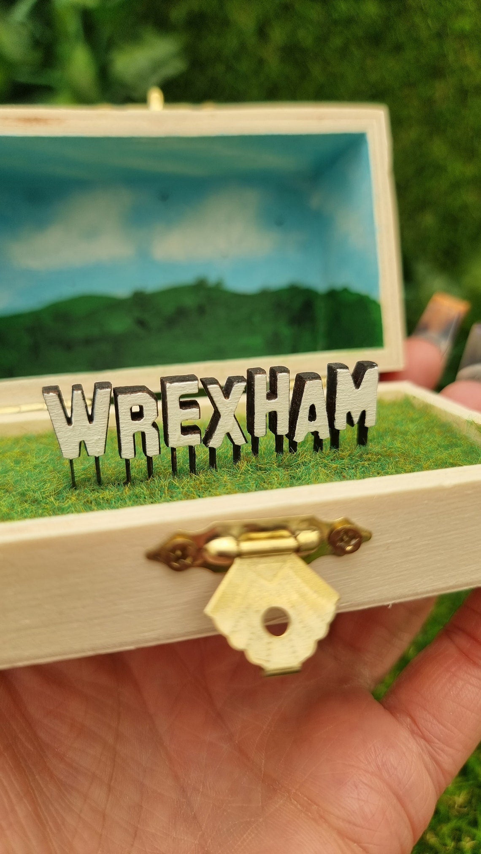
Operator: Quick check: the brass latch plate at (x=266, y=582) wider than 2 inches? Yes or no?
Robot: no
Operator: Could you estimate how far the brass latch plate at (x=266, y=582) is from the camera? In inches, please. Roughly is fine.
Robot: 4 inches
